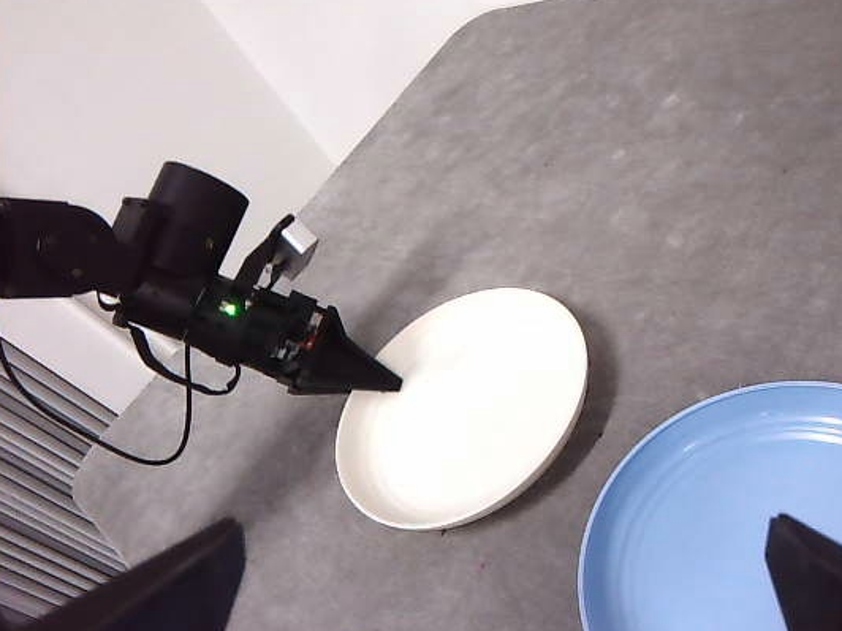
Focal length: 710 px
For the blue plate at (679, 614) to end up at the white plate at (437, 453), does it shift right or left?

Left.

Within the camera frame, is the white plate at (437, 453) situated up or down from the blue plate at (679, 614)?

Up.

